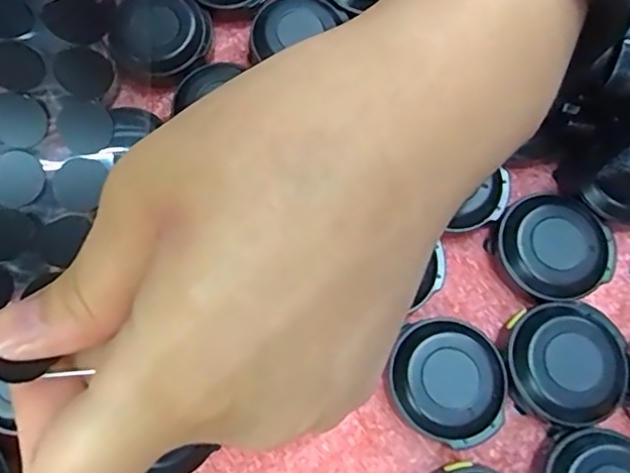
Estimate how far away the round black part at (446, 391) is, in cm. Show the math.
Opposite edges: (449, 317), (449, 447)
Real size ~ 3.3 cm
Apparent size = 447 - 317 = 130 px
Focal length ~ 580 px
Distance from the camera = focal length * real size / apparent size = 580 * 3.3 / 130 = 14.7 cm
